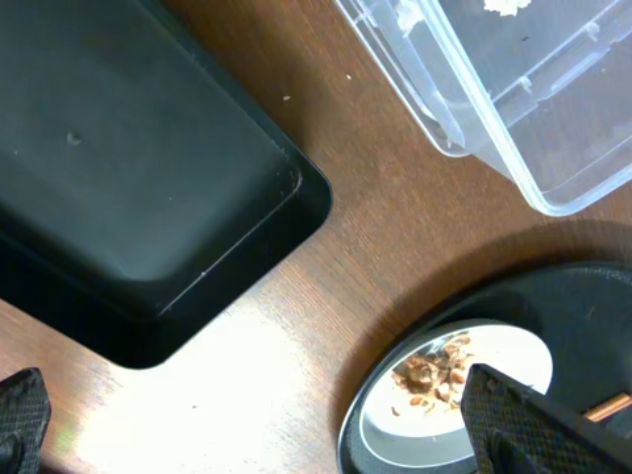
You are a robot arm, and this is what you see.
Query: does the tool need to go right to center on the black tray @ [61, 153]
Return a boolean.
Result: false
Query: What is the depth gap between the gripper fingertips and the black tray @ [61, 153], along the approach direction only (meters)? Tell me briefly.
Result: The black tray @ [61, 153] lies ahead of the gripper tips, along the gripper axis, by 0.188m.
